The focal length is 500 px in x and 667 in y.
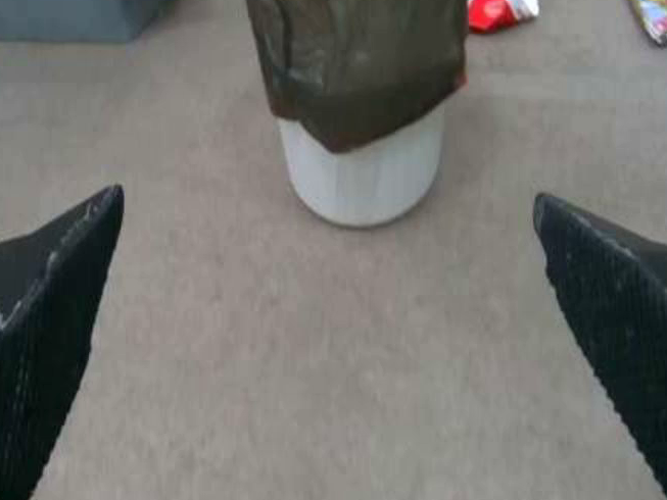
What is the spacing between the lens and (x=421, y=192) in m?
0.619

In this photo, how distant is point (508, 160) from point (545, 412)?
266 mm

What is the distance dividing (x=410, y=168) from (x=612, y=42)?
1.332ft

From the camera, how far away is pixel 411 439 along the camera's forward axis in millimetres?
467

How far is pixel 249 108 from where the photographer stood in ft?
2.555

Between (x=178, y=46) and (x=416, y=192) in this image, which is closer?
(x=416, y=192)

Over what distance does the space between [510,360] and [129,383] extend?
15.19 inches

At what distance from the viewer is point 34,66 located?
93.2 centimetres

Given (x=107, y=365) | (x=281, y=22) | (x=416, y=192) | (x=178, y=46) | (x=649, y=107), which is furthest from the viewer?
(x=178, y=46)

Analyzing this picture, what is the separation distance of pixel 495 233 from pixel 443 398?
0.176 m

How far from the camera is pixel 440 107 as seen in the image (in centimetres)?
56.9

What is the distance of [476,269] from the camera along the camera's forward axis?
564 mm

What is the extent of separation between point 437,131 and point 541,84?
237 mm

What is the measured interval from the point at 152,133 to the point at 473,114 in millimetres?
484

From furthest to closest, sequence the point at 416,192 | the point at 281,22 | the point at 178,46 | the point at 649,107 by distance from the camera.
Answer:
the point at 178,46, the point at 649,107, the point at 416,192, the point at 281,22

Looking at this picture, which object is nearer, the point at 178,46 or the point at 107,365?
the point at 107,365

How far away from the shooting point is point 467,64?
780 mm

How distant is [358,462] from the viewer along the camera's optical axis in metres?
0.459

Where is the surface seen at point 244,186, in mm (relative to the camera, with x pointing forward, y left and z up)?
(678, 122, 66)

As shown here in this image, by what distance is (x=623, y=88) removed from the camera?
709 mm

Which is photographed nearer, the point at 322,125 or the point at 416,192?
the point at 322,125

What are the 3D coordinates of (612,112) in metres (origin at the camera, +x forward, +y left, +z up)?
(0.682, -0.358, 0.134)

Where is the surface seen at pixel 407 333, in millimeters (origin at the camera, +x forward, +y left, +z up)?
(527, -74, -63)
